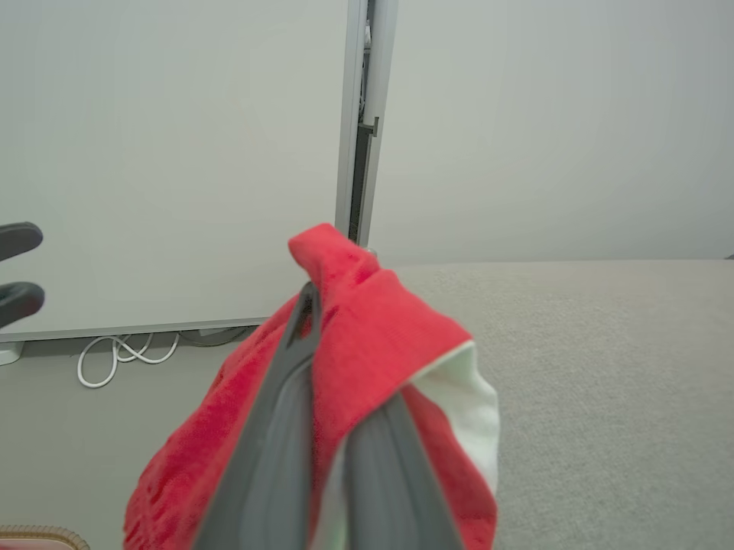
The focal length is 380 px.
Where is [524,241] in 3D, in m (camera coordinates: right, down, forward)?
(0.350, -0.075, 0.875)

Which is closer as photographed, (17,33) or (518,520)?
(518,520)

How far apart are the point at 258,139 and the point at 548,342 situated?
1.738 ft

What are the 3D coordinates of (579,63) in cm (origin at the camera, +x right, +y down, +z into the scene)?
(37.9, -37.9, 68.8)

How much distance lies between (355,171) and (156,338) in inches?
23.04

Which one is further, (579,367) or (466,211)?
(466,211)

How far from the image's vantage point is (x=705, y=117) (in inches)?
31.74

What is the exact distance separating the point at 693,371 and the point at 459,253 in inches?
21.32

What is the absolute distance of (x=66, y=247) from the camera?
0.619 metres

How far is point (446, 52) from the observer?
2.058 feet

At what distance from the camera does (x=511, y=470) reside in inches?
9.74

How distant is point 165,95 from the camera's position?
0.551 meters

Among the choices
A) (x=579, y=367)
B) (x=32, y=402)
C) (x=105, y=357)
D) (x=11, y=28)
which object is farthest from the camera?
(x=105, y=357)

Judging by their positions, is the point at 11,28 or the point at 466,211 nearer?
the point at 11,28

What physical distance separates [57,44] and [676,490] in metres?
0.824

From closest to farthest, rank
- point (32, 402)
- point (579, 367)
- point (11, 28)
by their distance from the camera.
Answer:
1. point (579, 367)
2. point (11, 28)
3. point (32, 402)

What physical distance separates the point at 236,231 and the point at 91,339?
1.497 feet

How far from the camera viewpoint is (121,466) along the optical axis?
0.561 m

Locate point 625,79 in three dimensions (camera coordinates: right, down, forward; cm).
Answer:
(48.5, -36.7, 72.4)

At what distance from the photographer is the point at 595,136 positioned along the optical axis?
2.539ft

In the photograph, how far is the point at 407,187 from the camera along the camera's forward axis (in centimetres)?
74.0

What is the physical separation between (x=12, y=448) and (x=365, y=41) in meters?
0.896

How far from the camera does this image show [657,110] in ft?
2.539
